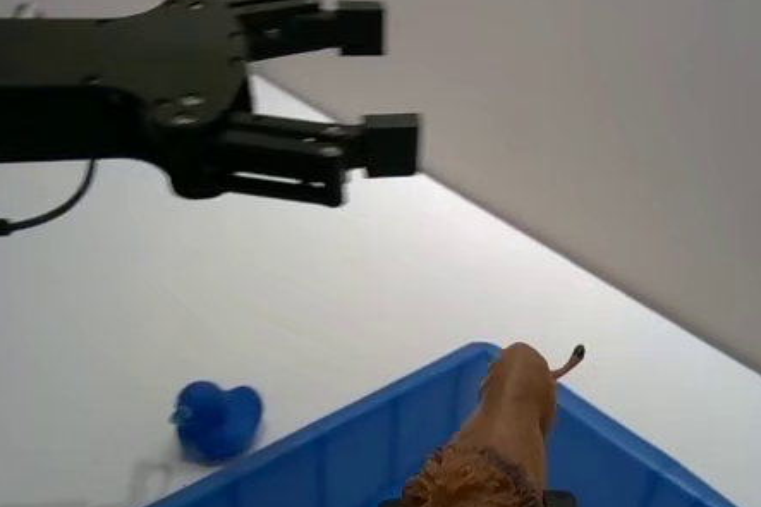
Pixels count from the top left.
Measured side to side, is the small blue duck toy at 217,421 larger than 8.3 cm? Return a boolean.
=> false
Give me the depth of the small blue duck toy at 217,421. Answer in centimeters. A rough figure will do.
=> 38 cm
